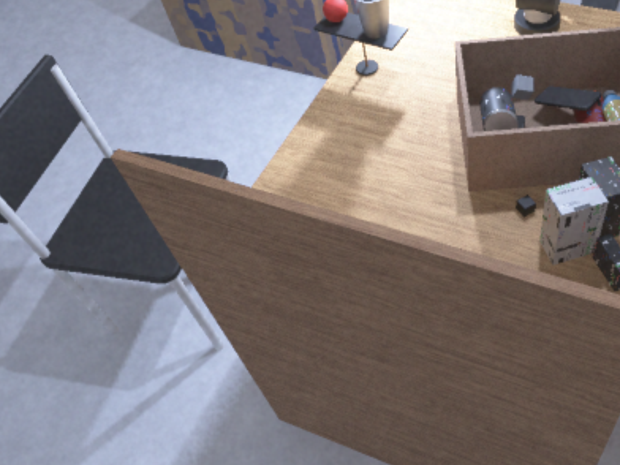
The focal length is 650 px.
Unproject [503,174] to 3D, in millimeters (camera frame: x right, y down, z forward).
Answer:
(401, -120, 1317)

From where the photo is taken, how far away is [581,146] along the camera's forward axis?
1.23 metres

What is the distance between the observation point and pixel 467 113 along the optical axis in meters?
1.27

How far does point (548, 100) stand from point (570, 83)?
12.4 centimetres

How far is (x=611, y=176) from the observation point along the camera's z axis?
3.743ft

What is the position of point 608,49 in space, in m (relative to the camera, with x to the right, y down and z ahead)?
(0.672, -0.415, 1.378)

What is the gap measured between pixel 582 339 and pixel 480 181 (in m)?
0.53

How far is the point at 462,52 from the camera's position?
1.42 metres

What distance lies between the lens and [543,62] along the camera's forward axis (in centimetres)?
142.3

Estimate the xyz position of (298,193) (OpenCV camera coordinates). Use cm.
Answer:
(-2.5, -8.6, 145.9)

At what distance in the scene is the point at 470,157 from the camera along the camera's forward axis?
1281 millimetres

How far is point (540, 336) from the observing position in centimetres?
92.5

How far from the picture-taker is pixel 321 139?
1.54 m

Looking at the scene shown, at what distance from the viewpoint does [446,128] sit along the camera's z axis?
148.8cm
